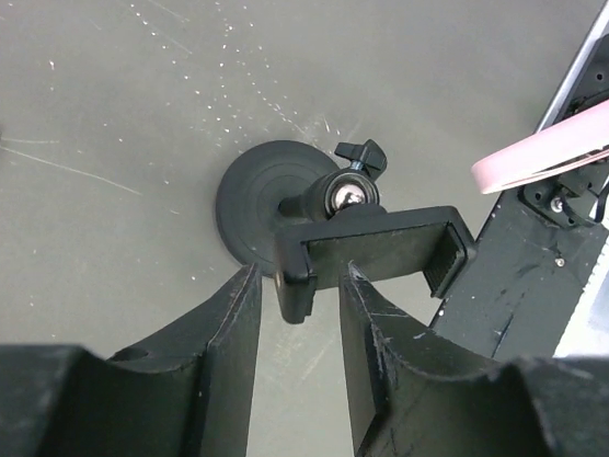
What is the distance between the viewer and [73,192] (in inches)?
12.58

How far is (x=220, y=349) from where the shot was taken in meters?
0.079

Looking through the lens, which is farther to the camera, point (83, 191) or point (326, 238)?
point (83, 191)

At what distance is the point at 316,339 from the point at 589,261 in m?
0.272

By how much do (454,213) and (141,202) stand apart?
0.250 meters

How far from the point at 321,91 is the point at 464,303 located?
8.79 inches

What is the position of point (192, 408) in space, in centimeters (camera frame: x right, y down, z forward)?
(-1.5, 2.5, 5.9)

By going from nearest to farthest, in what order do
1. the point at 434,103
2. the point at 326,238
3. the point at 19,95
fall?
the point at 326,238 < the point at 19,95 < the point at 434,103

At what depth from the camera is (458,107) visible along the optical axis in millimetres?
392

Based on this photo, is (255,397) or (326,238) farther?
(255,397)

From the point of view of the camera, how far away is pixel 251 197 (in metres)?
0.340

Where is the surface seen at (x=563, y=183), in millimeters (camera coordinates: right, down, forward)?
(236, -41, 390)

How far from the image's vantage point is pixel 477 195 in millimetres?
390

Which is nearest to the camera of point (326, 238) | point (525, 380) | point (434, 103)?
point (525, 380)

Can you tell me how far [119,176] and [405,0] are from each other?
0.296 m

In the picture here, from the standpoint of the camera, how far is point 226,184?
0.336 meters

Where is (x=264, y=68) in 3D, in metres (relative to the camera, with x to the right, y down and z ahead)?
(-0.034, -0.134, 0.356)

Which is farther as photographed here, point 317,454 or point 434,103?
point 434,103

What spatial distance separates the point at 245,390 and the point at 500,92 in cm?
39.2

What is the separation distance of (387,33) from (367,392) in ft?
1.207

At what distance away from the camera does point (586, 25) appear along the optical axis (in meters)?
0.428

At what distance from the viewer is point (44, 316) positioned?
1.019ft

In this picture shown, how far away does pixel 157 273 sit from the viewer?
12.96 inches
